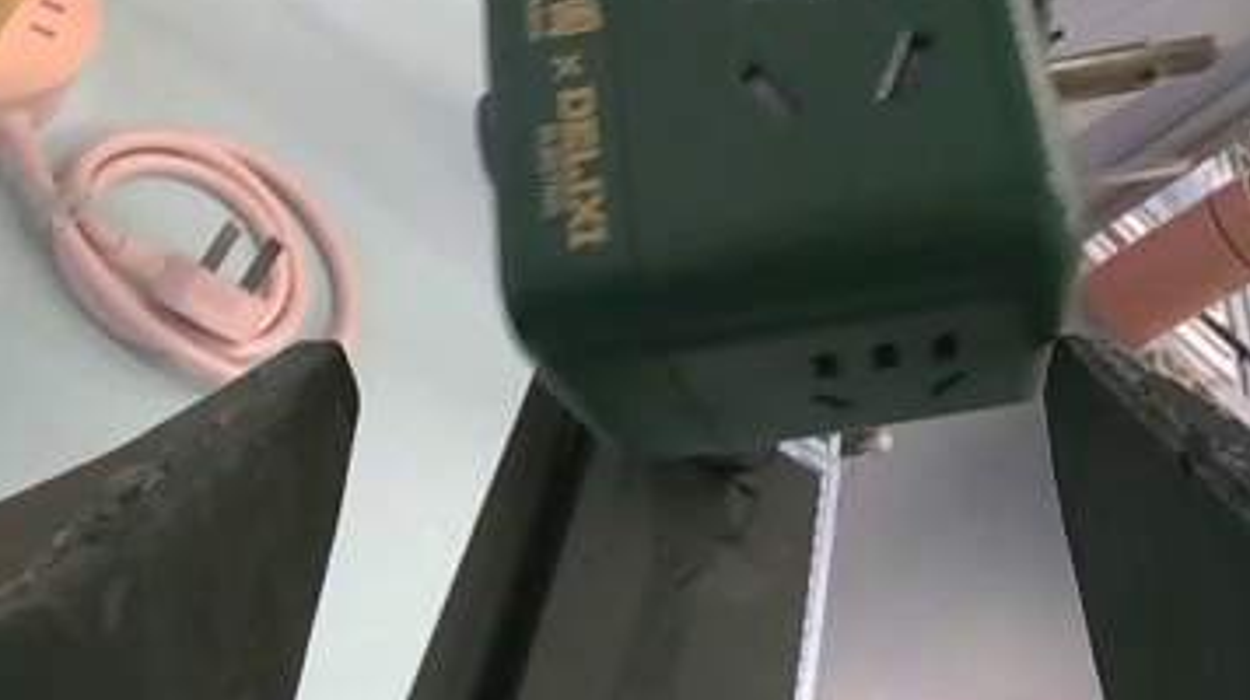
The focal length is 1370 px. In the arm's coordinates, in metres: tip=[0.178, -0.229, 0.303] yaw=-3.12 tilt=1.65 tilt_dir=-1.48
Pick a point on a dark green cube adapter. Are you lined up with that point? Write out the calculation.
Dark green cube adapter: at (786, 201)
Spot straight below the gripper: (690, 360)
Offset right in the image ≈ -0.011 m, ignoring height (the point only appears right of the landing spot because of the viewpoint)
Offset up in the image ≈ -0.004 m
Image right, in the arm's axes = (cos(yaw), sin(yaw)) = (cos(-3.12), sin(-3.12)) = (-1.000, -0.022)
Image up, in the arm's axes = (-sin(yaw), cos(yaw)) = (0.022, -1.000)
Move = offset right × image right + offset up × image up = -0.011 × (-1.000, -0.022) + (-0.004) × (0.022, -1.000) = (0.011, 0.004) m
Goal = tip + move = (0.178, -0.229) + (0.011, 0.004) = (0.189, -0.225) m
Length of the move = √(0.011² + 0.004²) = 0.012 m
Lined up (within 0.02 m)? 0.012 < 0.02, so yes
